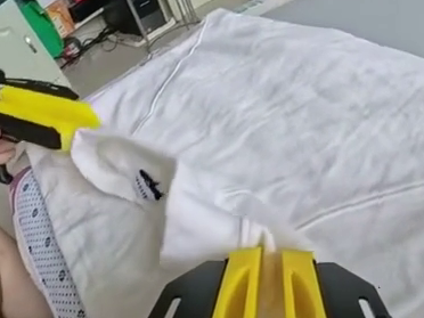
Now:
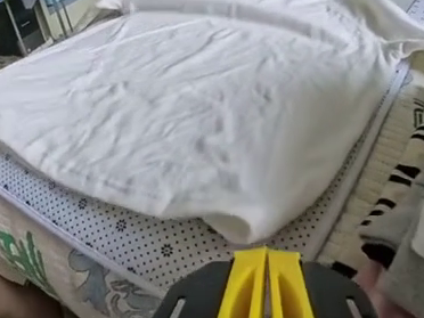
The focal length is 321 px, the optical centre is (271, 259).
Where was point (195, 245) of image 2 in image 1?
out of view
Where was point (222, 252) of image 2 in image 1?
out of view
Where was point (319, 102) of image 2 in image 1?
out of view
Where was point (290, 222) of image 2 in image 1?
out of view
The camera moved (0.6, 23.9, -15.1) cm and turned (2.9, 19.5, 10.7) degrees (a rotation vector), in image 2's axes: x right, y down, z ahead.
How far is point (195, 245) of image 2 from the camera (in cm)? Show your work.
Match in image 1: out of view, so can't triangulate
Estimated depth ≈ 35.1 cm
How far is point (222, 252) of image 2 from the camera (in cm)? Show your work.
Match in image 1: out of view, so can't triangulate
Estimated depth ≈ 34.1 cm
